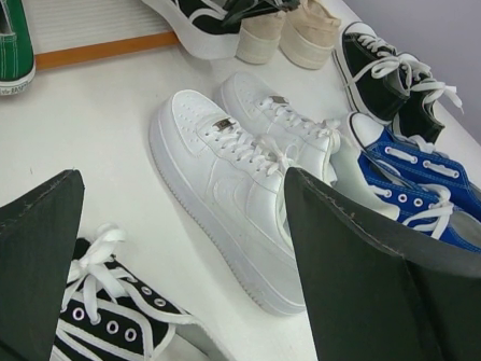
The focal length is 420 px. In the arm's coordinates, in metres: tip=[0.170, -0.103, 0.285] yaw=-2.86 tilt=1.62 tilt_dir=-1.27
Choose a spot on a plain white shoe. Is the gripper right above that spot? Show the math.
Plain white shoe: pixel (225, 178)
Where the gripper would land: (92, 346)
Gap right in the picture ≈ 0.108 m
Gap up in the picture ≈ 0.164 m
Picture right, in the arm's axes = (cos(yaw), sin(yaw)) = (cos(-2.86), sin(-2.86)) = (-0.961, -0.278)
Picture up, in the arm's axes = (-sin(yaw), cos(yaw)) = (0.278, -0.961)
Move = gap right · picture right + gap up · picture up = 0.108 · (-0.961, -0.278) + 0.164 · (0.278, -0.961) = (-0.058, -0.188) m
Goal = tip + move = (0.170, -0.103) + (-0.058, -0.188) = (0.112, -0.291) m
Length of the move = √((-0.058)² + (-0.188)²) = 0.197 m
Lined up (within 0.02 m)? 0.197 ≥ 0.02, so no
